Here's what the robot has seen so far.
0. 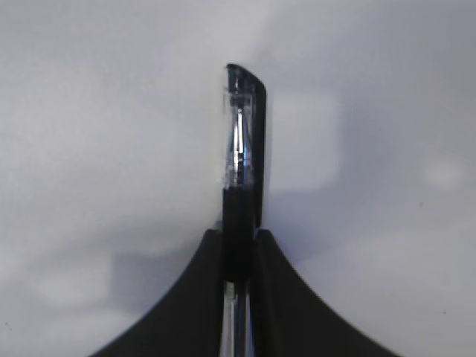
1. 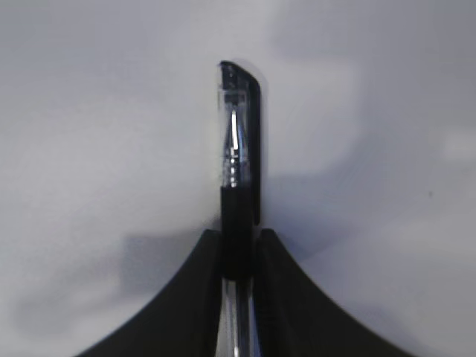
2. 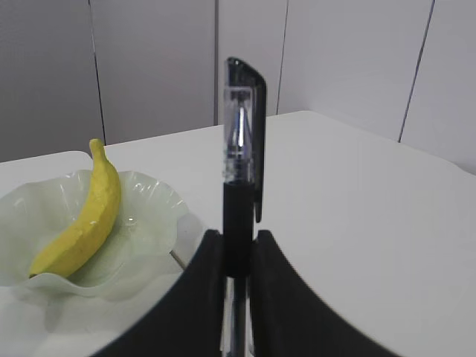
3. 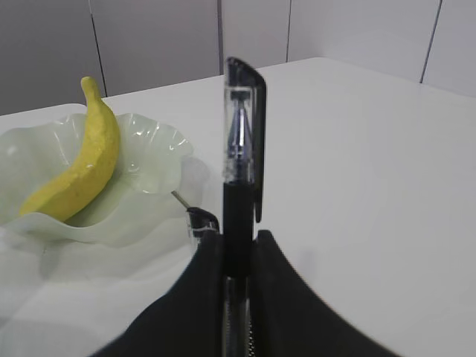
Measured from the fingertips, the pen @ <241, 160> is 3.0 centimeters away.
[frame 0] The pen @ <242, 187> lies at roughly 11.1 centimeters from the camera.
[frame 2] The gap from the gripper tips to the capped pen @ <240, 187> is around 2.5 centimeters.
